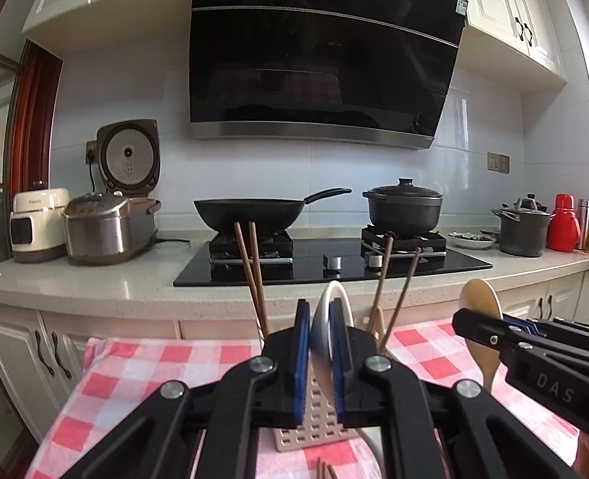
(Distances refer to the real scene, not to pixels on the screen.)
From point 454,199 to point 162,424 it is 138.6 cm.
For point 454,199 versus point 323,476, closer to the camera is point 323,476.
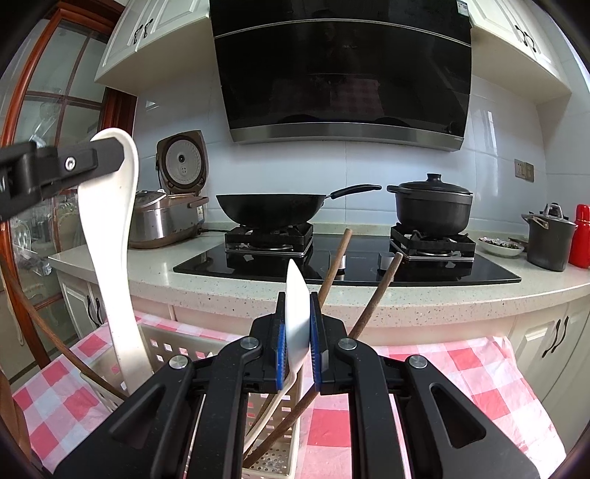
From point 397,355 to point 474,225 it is 83.6 cm.
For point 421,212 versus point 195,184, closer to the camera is point 421,212.
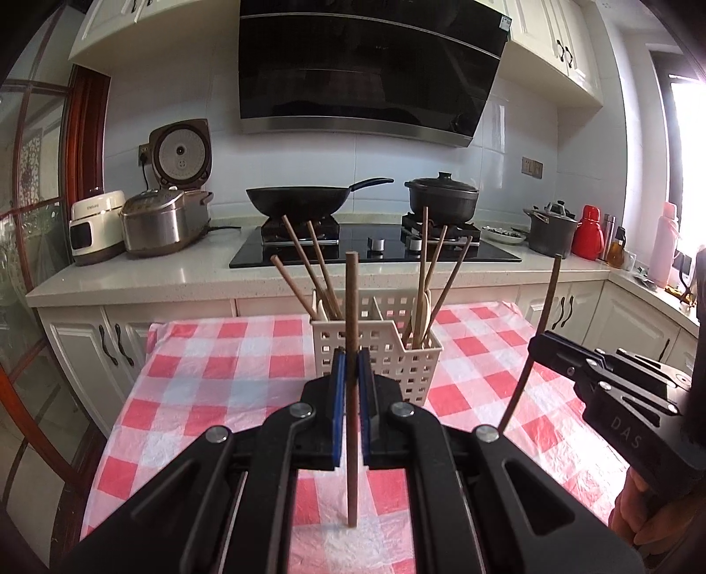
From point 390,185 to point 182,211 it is 80.1 cm.
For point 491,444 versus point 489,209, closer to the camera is point 491,444.
